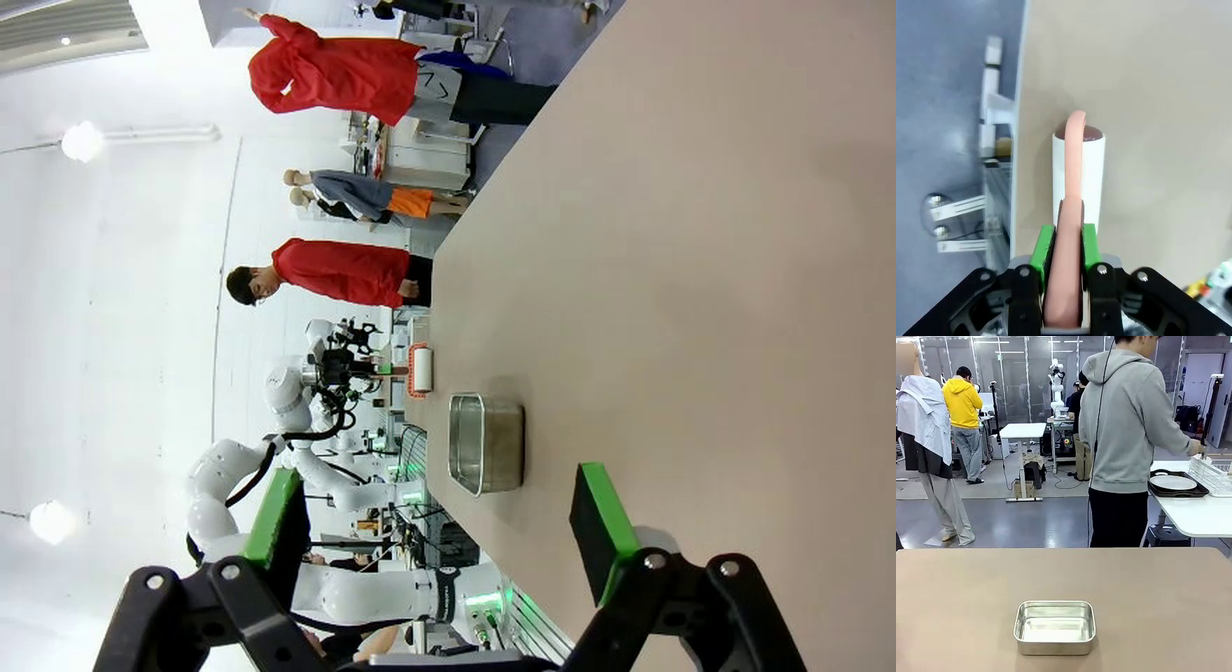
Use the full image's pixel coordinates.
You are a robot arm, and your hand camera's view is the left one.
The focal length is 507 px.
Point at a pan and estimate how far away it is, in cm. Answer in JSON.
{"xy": [486, 446], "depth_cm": 57.4}
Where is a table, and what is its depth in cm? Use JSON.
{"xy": [701, 252], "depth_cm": 30.5}
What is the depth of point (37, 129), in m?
3.632
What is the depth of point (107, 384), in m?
3.893
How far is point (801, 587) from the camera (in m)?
0.196
